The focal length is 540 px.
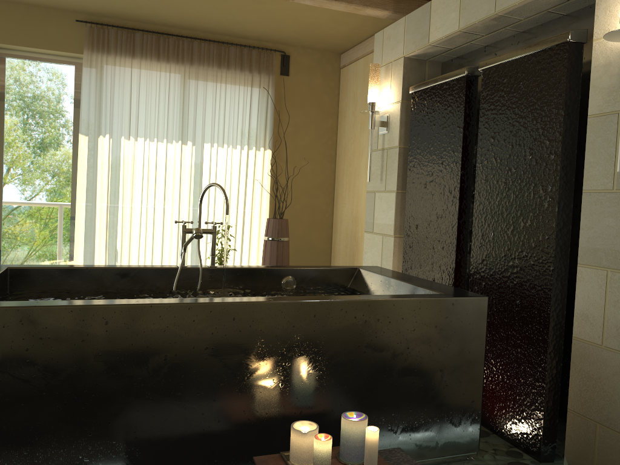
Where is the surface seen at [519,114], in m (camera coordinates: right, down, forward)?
(1.03, -0.54, 2.63)

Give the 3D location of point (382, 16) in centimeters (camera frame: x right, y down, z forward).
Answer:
(53, -152, 393)

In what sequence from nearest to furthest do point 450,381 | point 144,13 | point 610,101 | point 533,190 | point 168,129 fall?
point 610,101 → point 450,381 → point 533,190 → point 144,13 → point 168,129

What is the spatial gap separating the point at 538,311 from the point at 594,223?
1.68 feet

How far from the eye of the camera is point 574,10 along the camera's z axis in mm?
2685

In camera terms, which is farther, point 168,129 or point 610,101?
point 168,129

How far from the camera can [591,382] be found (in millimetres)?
2172

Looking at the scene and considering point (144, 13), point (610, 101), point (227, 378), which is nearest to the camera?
point (227, 378)

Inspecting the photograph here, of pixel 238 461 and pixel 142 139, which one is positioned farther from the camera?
pixel 142 139

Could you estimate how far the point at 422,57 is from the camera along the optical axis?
365cm

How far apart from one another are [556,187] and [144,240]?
3621mm

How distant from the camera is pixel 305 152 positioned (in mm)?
5417

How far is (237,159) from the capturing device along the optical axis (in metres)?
5.15

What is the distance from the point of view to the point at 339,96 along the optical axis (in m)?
5.49

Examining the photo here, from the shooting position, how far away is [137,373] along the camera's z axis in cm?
187

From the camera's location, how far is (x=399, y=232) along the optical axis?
12.2 ft

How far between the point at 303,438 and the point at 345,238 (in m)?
3.52

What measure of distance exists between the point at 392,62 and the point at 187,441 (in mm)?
2873

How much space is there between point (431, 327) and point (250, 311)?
800mm

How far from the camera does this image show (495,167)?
9.12 feet

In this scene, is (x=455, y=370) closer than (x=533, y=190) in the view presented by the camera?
Yes

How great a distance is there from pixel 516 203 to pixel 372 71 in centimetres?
164

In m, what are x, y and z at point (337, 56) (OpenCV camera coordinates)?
(0.28, -1.72, 5.48)
